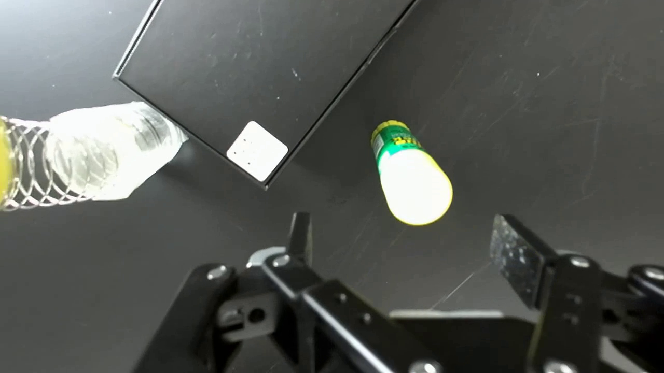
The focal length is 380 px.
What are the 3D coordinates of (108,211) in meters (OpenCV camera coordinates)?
(-0.184, 0.019, 0.311)

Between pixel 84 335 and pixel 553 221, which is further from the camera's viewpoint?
pixel 84 335

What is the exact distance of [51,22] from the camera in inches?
10.27

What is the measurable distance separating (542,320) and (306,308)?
5.4 cm

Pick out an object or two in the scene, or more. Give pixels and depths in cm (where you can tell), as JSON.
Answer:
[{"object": "black cardboard box", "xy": [260, 77], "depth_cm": 19.5}, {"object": "yellow-capped green cylindrical glue stick", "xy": [410, 175]}]

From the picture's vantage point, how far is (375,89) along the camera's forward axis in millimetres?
272

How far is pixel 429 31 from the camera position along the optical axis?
0.257 meters

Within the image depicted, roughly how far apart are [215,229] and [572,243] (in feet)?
0.965

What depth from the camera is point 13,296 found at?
1.130 ft

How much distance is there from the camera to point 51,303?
34.6cm

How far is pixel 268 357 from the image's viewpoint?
1.190ft

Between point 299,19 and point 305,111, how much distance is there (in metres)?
0.044

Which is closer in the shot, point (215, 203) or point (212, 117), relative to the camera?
point (212, 117)

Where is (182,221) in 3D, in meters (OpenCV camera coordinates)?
(-0.124, 0.027, 0.313)

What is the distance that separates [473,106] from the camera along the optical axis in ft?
0.899

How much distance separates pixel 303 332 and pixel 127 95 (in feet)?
0.827

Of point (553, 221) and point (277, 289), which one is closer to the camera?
point (277, 289)

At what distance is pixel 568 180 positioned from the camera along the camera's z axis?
293 millimetres
